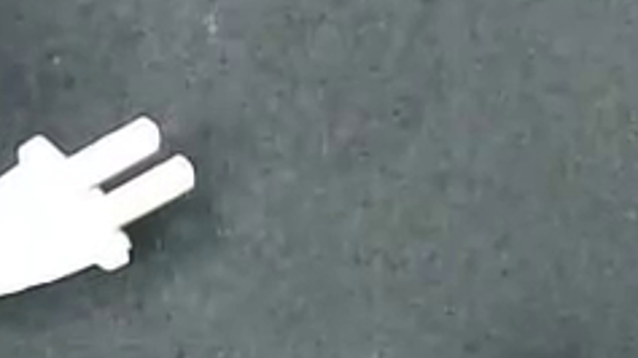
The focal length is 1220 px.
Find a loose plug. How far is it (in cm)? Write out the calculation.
Position in the image: (36, 227)
Endpoints: (5, 170), (38, 284)
Apparent size = sqrt((38 - 5)^2 + (284 - 170)^2) = 119 px
True size: about 1.8 cm
Distance from the camera = focal length * true size / apparent size = 1220 * 1.8 / 119 = 18.5 cm
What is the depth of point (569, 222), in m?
0.193
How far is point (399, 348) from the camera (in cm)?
19.0
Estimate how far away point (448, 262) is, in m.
0.192
